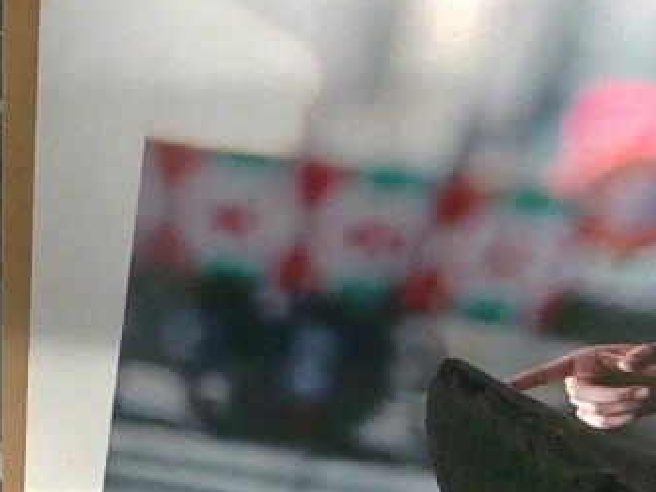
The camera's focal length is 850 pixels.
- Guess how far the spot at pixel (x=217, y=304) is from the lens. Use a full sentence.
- In this image, the depth of the spot at pixel (x=217, y=304) is roughly 14.7cm.
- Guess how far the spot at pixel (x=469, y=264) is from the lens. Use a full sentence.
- In this image, the depth of the spot at pixel (x=469, y=264) is roughly 14.2cm.
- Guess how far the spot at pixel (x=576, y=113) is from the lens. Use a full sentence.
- In this image, the depth of the spot at pixel (x=576, y=113) is roughly 12.7cm.
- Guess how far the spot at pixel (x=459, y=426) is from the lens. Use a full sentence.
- In this image, the depth of the spot at pixel (x=459, y=426) is roughly 13.6cm.
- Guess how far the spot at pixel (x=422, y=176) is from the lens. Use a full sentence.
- In this image, the depth of the spot at pixel (x=422, y=176) is roughly 13.4cm.
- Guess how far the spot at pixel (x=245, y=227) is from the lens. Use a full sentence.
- In this image, the depth of the spot at pixel (x=245, y=227) is roughly 13.9cm.
